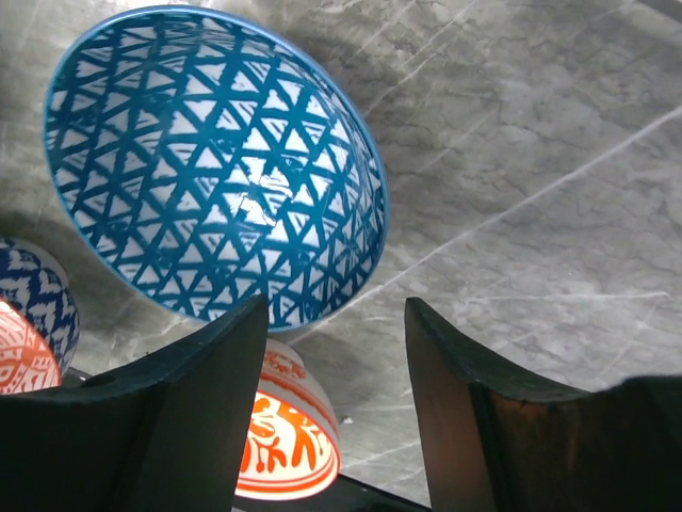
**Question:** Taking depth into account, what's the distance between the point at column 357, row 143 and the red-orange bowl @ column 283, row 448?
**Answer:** about 0.213 m

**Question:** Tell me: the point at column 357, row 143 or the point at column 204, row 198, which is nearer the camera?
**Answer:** the point at column 357, row 143

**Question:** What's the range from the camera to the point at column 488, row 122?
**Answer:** about 0.168 m

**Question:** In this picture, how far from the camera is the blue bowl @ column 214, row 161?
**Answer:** about 0.182 m

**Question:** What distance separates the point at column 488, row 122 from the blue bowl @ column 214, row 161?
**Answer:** about 0.116 m

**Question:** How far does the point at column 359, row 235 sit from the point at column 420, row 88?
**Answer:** about 0.063 m

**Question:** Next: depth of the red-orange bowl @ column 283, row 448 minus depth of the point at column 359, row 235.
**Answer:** about 0.113 m

